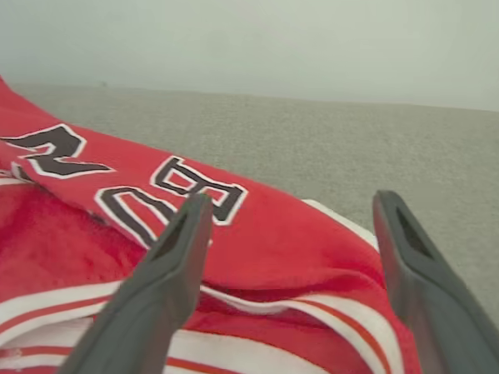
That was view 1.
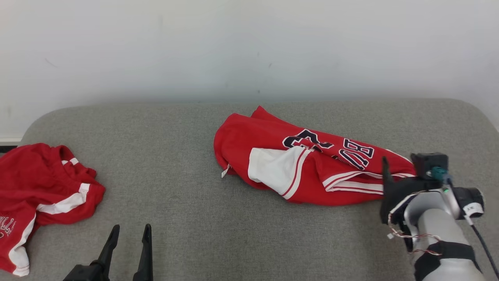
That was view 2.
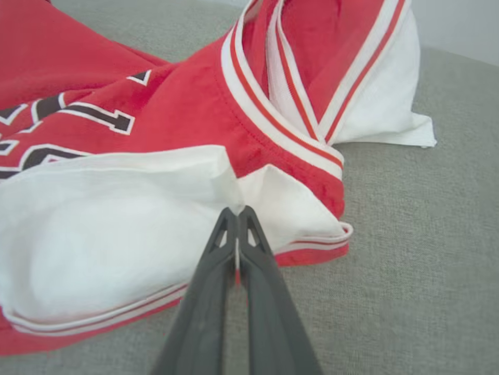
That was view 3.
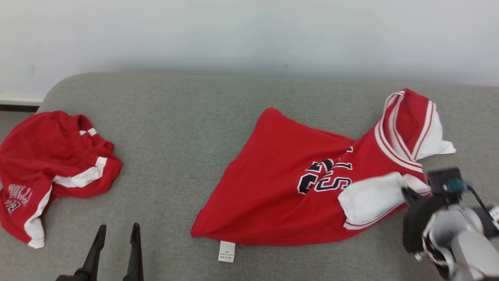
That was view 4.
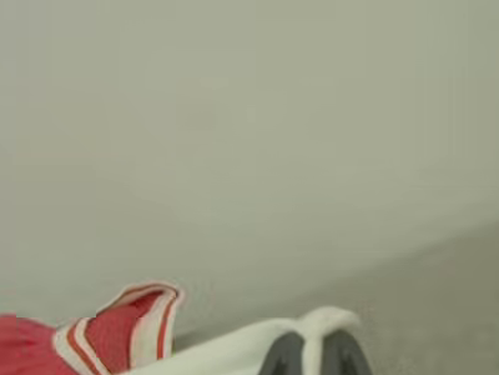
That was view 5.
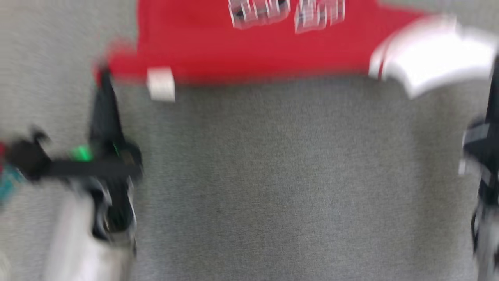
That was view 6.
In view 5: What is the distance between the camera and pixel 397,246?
Approx. 53 centimeters

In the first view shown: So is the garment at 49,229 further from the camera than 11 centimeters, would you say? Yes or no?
Yes

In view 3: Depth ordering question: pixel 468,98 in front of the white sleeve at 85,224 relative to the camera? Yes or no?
No

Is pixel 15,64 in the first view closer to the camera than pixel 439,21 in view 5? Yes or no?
No

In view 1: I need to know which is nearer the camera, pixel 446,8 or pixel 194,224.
Pixel 194,224

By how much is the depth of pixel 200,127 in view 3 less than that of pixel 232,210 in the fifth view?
36 centimeters

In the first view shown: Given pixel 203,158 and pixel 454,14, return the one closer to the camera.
Pixel 203,158

